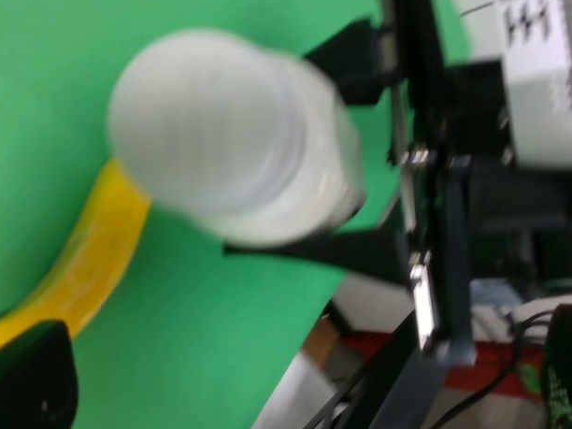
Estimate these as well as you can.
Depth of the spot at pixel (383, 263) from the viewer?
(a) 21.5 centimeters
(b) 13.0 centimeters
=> a
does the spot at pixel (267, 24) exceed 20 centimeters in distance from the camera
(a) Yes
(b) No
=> a
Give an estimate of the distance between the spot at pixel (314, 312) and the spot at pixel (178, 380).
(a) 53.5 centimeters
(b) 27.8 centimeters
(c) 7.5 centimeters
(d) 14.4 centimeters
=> d
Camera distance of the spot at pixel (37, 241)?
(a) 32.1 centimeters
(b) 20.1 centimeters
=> a
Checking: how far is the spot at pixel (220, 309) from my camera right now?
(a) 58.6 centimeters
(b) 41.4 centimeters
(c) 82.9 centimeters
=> b
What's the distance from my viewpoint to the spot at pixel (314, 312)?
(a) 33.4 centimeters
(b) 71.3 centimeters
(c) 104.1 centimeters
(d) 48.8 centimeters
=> d
